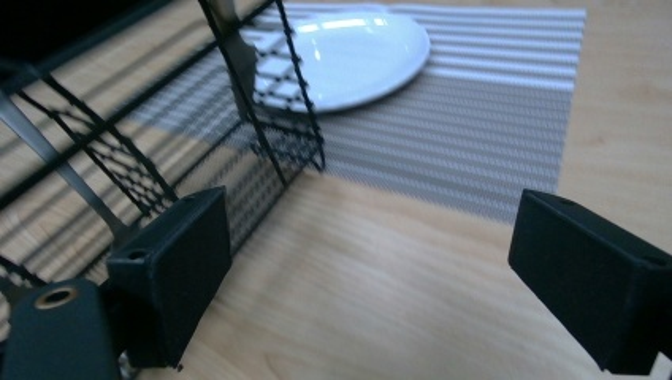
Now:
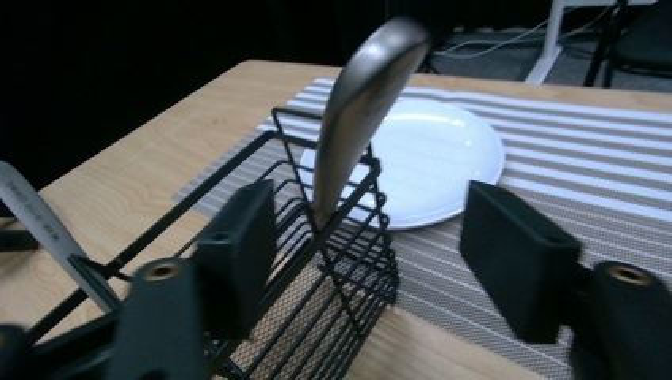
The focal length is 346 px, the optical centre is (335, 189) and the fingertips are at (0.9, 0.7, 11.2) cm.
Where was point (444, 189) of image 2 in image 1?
[371, 79]
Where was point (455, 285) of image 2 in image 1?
[379, 152]
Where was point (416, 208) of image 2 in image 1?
[343, 95]
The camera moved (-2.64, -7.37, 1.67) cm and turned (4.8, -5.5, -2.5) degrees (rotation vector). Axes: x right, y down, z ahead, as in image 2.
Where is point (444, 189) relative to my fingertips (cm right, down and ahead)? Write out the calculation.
Match in image 1: (371, 79)
Lens distortion: small
Corrected for the turn = (371, 79) rotated by (-4.8, 5.5, 2.5) degrees = (408, 111)
Disparity in y = 111 − 189 = -78 px
Pixels from centre = 111 − 189 = -78 px
Depth = (focal length × move down − pixels from centre × move ahead) / disparity = (346 × (-7.37) − (-78) × 1.67) / (-78) = (-2550.02 − (-130.26)) / (-78) = -2419.76 / (-78) = 31.0 cm
Right of the camera = (x − centre x) × depth / focal length = (444 − 335) × 31.0 / 346 = 9.8 cm
Down from the camera = (y − centre y) × depth / focal length = (189 − 189) × 31.0 / 346 = 0.0 cm
Offset = (right, down, depth) − fingertips = (9.8, 0.0, 31.0) − (0.9, 0.7, 11.2) = (8.9, -0.7, 19.8) cm
Between the fingers? no
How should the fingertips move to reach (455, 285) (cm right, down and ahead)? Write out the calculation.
Match in image 1: (379, 152)
Lens distortion: small
Corrected for the turn = (379, 152) rotated by (-4.8, 5.5, 2.5) degrees = (414, 183)
Disparity in y = 183 − 285 = -102 px
Pixels from centre = 183 − 189 = -6 px
Depth = (focal length × move down − pixels from centre × move ahead) / disparity = (346 × (-7.37) − (-6) × 1.67) / (-102) = (-2550.02 − (-10.02)) / (-102) = -2540 / (-102) = 24.9 cm
Right of the camera = (x − centre x) × depth / focal length = (455 − 335) × 24.9 / 346 = 8.6 cm
Down from the camera = (y − centre y) × depth / focal length = (285 − 189) × 24.9 / 346 = 6.9 cm
Offset = (right, down, depth) − fingertips = (8.6, 6.9, 24.9) − (0.9, 0.7, 11.2) = (7.7, 6.2, 13.7) cm
Between the fingers? no
